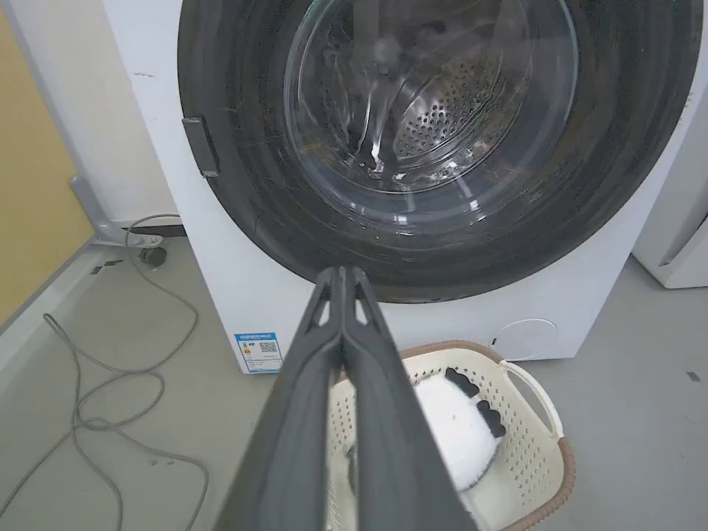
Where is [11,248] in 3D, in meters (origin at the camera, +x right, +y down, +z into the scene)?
(-0.774, -0.039, 0.771)

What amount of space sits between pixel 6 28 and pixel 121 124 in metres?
0.29

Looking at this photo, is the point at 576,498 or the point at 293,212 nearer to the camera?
the point at 293,212

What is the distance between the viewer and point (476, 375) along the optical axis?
53.4 cm

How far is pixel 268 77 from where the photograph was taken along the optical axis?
1.165ft

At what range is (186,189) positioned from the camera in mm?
424

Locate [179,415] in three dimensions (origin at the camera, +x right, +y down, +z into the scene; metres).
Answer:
(-0.319, 0.274, 0.651)

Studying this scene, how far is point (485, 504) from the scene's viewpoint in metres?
0.48

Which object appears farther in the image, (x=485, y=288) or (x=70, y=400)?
(x=70, y=400)

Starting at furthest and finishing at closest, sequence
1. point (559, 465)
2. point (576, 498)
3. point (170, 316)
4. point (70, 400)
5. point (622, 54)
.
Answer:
1. point (170, 316)
2. point (70, 400)
3. point (576, 498)
4. point (559, 465)
5. point (622, 54)

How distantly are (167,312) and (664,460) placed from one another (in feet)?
3.29

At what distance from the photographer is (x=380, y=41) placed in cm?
36.7

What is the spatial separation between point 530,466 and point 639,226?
346mm

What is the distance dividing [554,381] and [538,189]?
1.347 ft

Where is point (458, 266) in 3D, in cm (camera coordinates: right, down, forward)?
(13.2, 0.2, 46.1)

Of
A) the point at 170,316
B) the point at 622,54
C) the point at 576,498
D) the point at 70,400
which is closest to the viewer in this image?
the point at 622,54

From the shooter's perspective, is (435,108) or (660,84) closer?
(660,84)

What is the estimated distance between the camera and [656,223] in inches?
31.37

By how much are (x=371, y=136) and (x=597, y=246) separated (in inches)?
13.51

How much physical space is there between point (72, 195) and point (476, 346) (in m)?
1.06

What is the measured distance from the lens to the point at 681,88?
0.32 meters

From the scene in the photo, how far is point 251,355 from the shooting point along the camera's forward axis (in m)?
0.63

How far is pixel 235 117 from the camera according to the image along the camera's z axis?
0.36 metres
